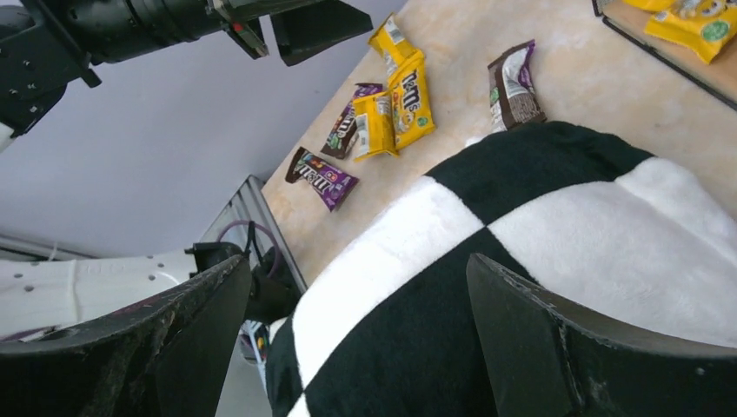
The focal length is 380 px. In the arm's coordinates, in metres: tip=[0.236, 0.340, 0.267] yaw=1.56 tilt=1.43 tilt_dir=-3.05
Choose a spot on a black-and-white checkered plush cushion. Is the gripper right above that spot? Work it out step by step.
Black-and-white checkered plush cushion: at (587, 213)
Where the gripper would land: (450, 307)
Error right in the image ≈ 0.075 m
Error up in the image ≈ 0.049 m
Image right, in the arm's axes = (cos(yaw), sin(yaw)) = (cos(1.56), sin(1.56)) = (0.011, 1.000)
Image up, in the arm's axes = (-sin(yaw), cos(yaw)) = (-1.000, 0.011)
Move = error right · image right + error up · image up = 0.075 · (0.011, 1.000) + 0.049 · (-1.000, 0.011) = (-0.048, 0.076) m
New position = tip + move = (0.236, 0.340) + (-0.048, 0.076) = (0.188, 0.416) m
Distance to move = √((-0.048)² + 0.076²) = 0.090 m
Lined up (within 0.02 m)? 0.090 ≥ 0.02, so no
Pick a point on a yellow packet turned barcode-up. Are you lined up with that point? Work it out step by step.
Yellow packet turned barcode-up: at (372, 106)
Where the gripper would land: (450, 307)
Error right in the image ≈ -0.146 m
Error up in the image ≈ 0.350 m
Image right, in the arm's axes = (cos(yaw), sin(yaw)) = (cos(1.56), sin(1.56)) = (0.011, 1.000)
Image up, in the arm's axes = (-sin(yaw), cos(yaw)) = (-1.000, 0.011)
Move = error right · image right + error up · image up = -0.146 · (0.011, 1.000) + 0.350 · (-1.000, 0.011) = (-0.352, -0.142) m
New position = tip + move = (0.236, 0.340) + (-0.352, -0.142) = (-0.116, 0.198) m
Distance to move = √((-0.352)² + (-0.142)²) = 0.380 m
Lined up (within 0.02 m)? 0.380 ≥ 0.02, so no
